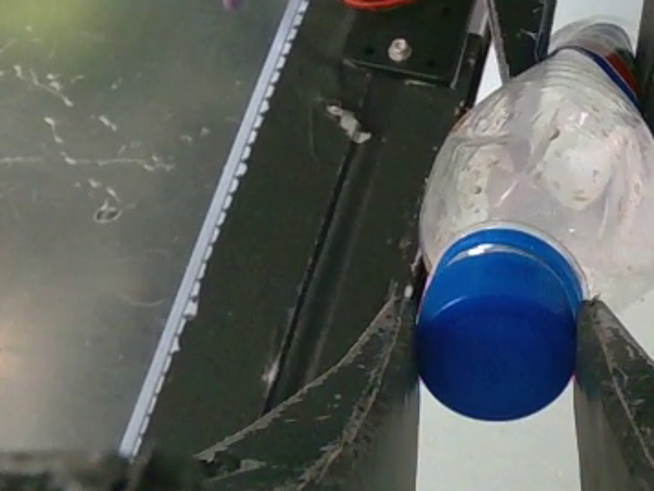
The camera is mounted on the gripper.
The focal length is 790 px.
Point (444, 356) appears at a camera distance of 129 mm.
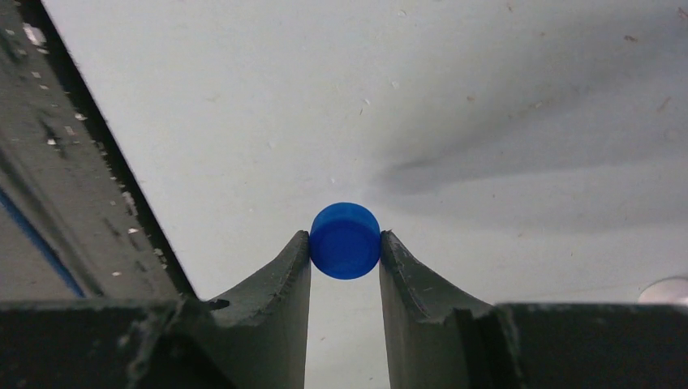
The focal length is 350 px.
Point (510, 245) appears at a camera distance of 194 mm.
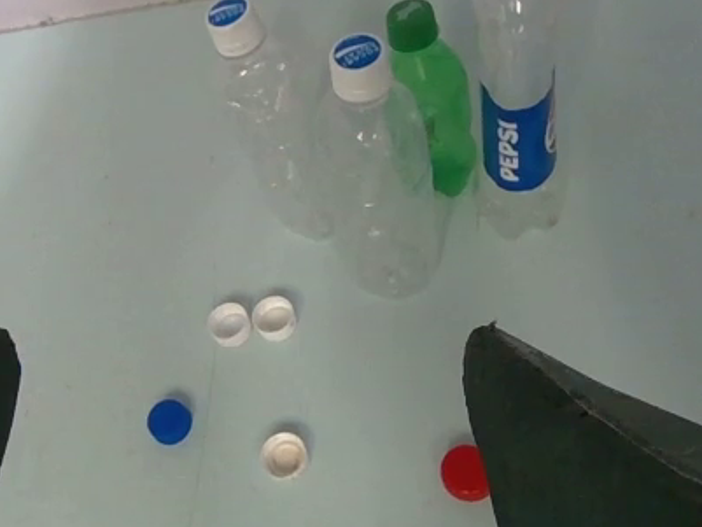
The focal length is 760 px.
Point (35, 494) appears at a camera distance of 511 mm.
